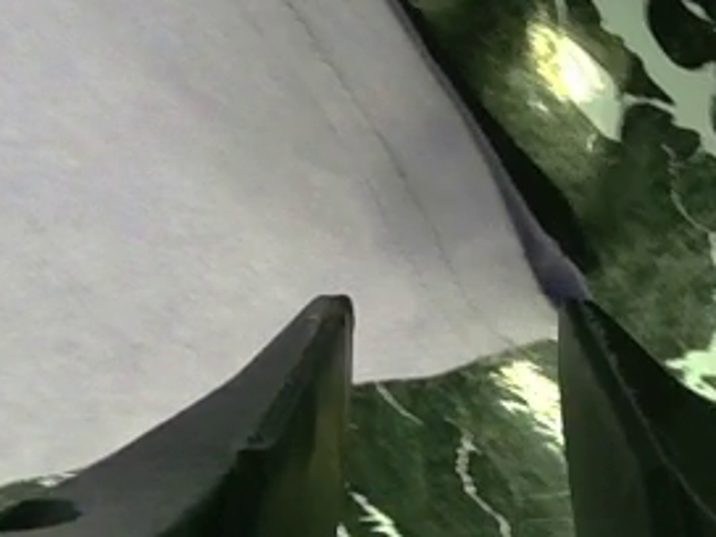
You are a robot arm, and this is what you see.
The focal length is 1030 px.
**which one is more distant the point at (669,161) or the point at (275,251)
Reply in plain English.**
As for the point at (669,161) and the point at (275,251), the farther away is the point at (275,251).

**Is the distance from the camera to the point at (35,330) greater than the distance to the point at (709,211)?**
yes

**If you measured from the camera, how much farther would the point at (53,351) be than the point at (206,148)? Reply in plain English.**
Subtracting the depth of the point at (206,148) from that of the point at (53,351) gives 4.7 centimeters.

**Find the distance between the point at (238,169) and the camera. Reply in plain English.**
The depth of the point at (238,169) is 16.4 centimeters.

